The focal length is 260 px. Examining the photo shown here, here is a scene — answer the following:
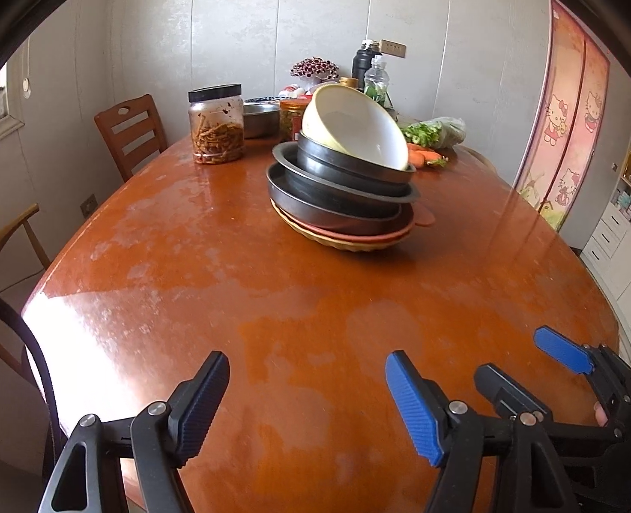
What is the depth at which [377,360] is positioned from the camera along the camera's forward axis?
0.531 ft

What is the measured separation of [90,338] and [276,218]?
22.0cm

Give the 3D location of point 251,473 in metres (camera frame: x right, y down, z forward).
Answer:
(-0.034, 0.113, 0.100)

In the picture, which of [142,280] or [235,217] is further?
[235,217]

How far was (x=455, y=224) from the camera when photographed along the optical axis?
313mm

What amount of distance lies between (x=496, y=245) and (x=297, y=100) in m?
0.440

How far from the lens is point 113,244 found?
9.44 inches

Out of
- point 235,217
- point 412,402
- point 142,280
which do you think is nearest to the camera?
point 412,402

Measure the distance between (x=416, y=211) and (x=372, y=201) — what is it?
79 mm

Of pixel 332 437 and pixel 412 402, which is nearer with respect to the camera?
pixel 412 402

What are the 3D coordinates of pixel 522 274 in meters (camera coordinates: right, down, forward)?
(0.256, 0.013, 0.251)

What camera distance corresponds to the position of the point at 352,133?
24.6 centimetres

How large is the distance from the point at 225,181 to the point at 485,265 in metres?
0.359

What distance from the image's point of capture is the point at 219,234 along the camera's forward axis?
0.257m

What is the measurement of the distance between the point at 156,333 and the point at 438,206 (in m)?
0.370

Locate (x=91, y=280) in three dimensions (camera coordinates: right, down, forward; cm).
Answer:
(-22.7, 1.6, 19.5)

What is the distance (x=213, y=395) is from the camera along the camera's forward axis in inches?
3.37

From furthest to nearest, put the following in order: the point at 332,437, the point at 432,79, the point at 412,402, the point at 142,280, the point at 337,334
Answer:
the point at 432,79 → the point at 142,280 → the point at 337,334 → the point at 332,437 → the point at 412,402

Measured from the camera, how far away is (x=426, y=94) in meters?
1.059

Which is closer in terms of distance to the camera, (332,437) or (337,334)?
(332,437)

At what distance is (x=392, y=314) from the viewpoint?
0.193 meters

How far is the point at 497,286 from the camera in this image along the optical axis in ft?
0.750

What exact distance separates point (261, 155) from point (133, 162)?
83.7 centimetres
